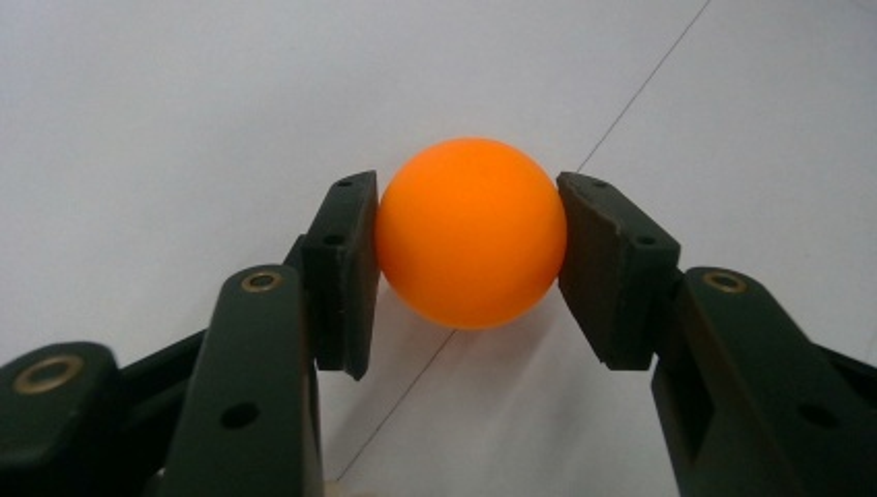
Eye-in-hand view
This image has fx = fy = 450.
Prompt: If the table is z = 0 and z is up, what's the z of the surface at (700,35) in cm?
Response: Its height is 0.0 centimetres.

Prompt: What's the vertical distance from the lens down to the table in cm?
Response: The camera is at 11.6 centimetres.

